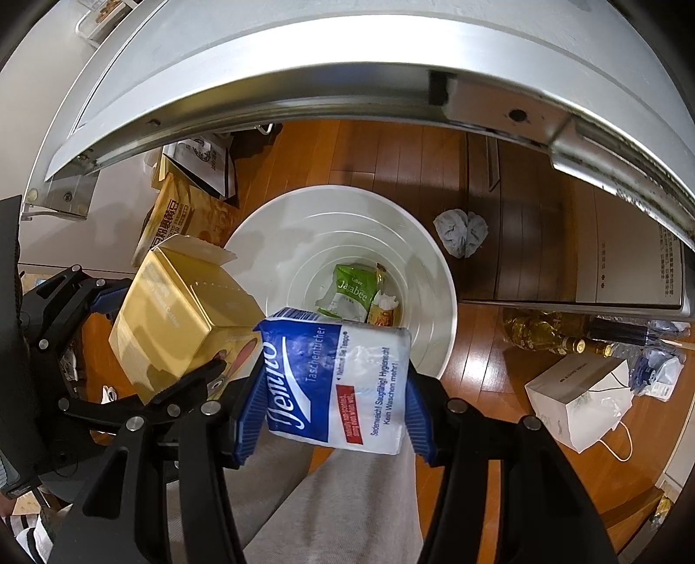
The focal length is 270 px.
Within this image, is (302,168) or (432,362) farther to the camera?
(302,168)

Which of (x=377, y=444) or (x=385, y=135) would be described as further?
(x=385, y=135)

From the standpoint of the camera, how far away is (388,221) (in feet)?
0.935

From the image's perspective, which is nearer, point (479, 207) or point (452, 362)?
point (479, 207)

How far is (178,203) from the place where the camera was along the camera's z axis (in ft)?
1.935

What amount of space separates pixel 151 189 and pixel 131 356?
673mm

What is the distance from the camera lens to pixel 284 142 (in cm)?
82.1

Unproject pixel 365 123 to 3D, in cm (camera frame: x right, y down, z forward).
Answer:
(10.4, -56.2, 76.0)

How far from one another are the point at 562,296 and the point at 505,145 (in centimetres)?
31.2

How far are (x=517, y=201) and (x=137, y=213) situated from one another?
2.736 ft

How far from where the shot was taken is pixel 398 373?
9.4 cm

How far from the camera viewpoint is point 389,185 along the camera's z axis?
74.4cm

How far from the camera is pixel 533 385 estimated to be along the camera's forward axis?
1.932ft

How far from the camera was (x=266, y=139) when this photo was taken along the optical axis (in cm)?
83.7

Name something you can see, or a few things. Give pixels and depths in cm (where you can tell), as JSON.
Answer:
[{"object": "green snack bag", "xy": [349, 294], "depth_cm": 51.1}, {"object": "crumpled tissue", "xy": [462, 232], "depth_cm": 65.5}, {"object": "coffee box", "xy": [182, 312], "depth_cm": 12.6}, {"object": "white paper bag", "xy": [577, 399]}]

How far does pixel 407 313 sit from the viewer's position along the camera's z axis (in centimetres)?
42.1

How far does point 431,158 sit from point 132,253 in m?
0.909

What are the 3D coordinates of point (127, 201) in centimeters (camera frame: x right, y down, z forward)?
(-53.6, -23.5, 51.1)
